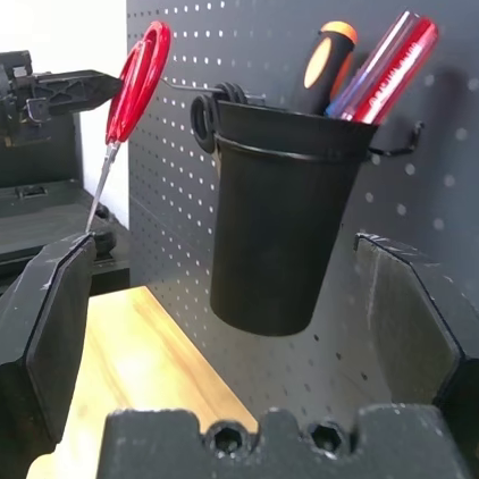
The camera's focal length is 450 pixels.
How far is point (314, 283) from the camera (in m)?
0.240
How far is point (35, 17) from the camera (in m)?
1.030
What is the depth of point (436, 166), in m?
0.240
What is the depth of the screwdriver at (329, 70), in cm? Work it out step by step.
Physical size ≈ 2.4 cm
Edges: (306, 61), (344, 77)
Size in the image = √((344 - 306)² + (77 - 61)²) = 41 px
Distance = focal length × physical size / size in the image = 450 × 2.4 / 41 = 26.3 cm
